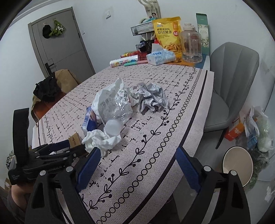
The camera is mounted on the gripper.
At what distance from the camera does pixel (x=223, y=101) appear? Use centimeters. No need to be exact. 60 cm
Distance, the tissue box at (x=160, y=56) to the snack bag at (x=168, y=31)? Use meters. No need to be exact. 0.26 m
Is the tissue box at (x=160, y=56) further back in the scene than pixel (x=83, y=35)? nope
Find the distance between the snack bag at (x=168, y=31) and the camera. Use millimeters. 481 mm
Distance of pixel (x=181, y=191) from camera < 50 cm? nope
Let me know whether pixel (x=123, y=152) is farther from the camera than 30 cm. nope
